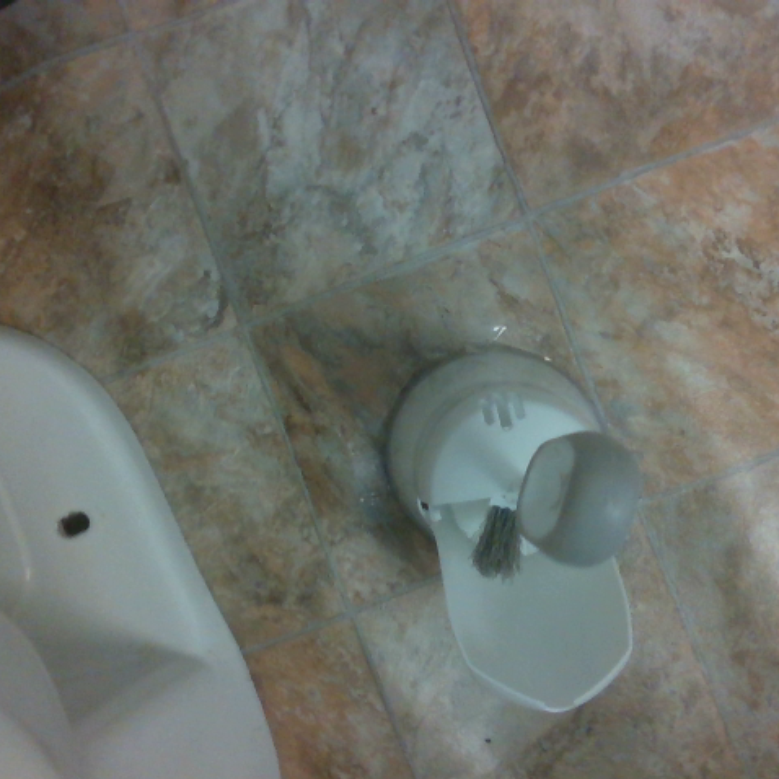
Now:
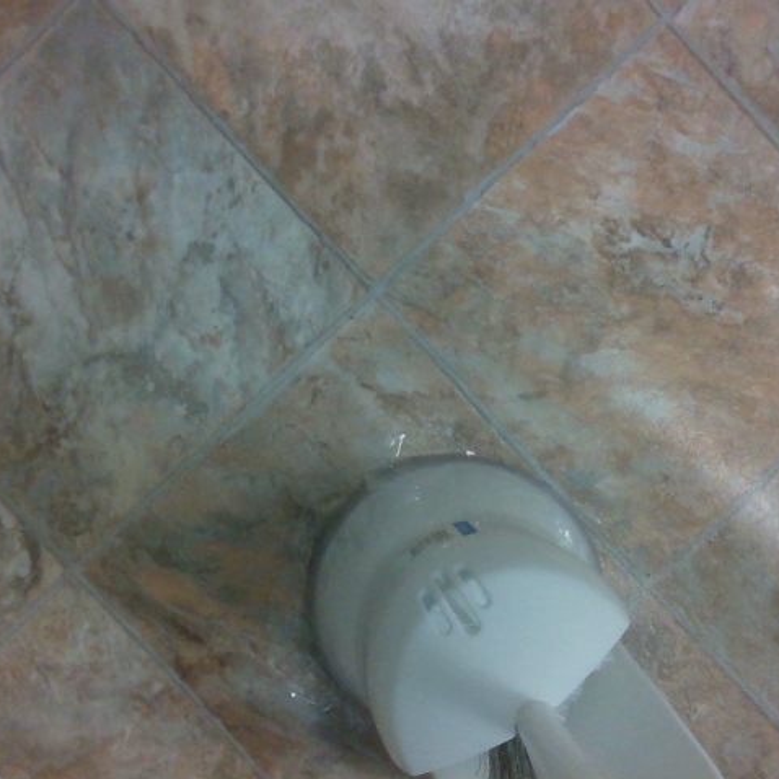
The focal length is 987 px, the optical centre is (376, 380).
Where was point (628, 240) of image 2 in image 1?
[728, 251]
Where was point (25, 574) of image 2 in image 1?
[211, 316]
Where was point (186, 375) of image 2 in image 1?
[371, 224]
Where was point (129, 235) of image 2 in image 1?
[373, 110]
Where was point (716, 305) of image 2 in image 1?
[774, 324]
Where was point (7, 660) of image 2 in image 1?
[177, 368]
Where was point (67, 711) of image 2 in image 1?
[203, 419]
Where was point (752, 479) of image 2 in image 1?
[746, 458]
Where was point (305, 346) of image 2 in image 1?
[462, 236]
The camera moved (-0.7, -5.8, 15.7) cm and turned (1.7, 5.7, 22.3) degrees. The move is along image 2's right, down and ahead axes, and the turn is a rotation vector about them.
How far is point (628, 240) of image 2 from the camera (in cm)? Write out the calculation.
In image 1: (728, 251)
Lens distortion: small
With the camera's turn undone = (728, 251) rotated by (-1.7, -5.7, -22.3) degrees = (555, 182)
Disparity in x = 555 - 628 = -73 px
Pixels from centre = 555 - 376 = 179 px
Depth = (focal length · move right - pixels from centre · move ahead) / disparity = (987 · (-0.7) - 179 · 15.7) / (-73) = (-690.9 - 2810.3) / (-73) = -3501.2 / (-73) = 48.0 cm
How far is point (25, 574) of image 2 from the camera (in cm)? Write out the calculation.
In image 1: (211, 316)
Lens distortion: small
With the camera's turn undone = (211, 316) rotated by (-1.7, -5.7, -22.3) degrees = (104, 432)
Disparity in y = 432 - 574 = -142 px
Pixels from centre = 432 - 380 = 52 px
Depth = (focal length · move down - pixels from centre · move ahead) / disparity = (987 · (-5.8) - 52 · 15.7) / (-142) = (-5724.6 - 816.4) / (-142) = -6541 / (-142) = 46.1 cm
